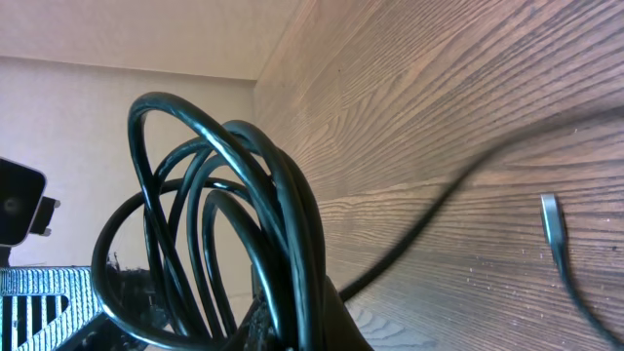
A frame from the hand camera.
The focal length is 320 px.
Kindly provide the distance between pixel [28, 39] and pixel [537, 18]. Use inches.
34.3 inches.
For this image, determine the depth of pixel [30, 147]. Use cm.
76.2 centimetres.
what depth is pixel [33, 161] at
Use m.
0.762 metres.
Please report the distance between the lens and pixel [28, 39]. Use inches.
25.5 inches.
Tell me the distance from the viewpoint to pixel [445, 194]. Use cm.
29.8 centimetres.
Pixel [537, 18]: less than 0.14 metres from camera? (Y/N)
N.
